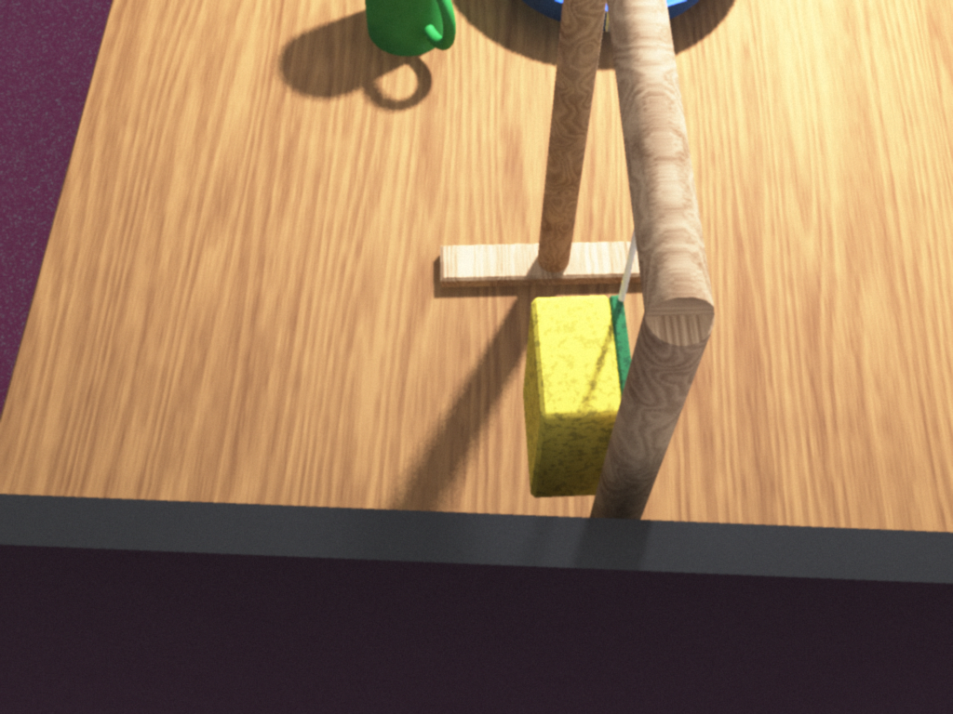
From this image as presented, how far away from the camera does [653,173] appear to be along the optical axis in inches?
15.18

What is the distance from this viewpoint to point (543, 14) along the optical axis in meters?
0.935

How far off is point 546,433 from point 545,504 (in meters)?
0.258

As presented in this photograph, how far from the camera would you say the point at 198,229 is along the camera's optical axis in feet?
2.727

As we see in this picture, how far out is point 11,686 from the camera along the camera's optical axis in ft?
2.095

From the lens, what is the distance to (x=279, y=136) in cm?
87.4

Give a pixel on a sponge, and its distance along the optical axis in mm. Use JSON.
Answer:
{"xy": [572, 390], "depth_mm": 472}

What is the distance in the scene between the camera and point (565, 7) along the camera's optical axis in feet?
1.944

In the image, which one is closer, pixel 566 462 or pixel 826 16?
pixel 566 462

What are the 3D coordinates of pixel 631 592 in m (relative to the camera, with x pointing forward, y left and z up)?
(0.443, -0.060, -0.092)

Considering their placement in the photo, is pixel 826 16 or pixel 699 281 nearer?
pixel 699 281

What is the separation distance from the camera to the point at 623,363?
18.83 inches

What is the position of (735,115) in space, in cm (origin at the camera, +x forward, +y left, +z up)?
(88.7, -20.2, 18.8)

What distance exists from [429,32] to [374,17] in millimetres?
44

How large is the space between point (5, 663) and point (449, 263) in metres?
0.383

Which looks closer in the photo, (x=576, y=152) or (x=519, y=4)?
(x=576, y=152)

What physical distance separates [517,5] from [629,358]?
54.8 centimetres

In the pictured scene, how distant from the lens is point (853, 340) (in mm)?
791
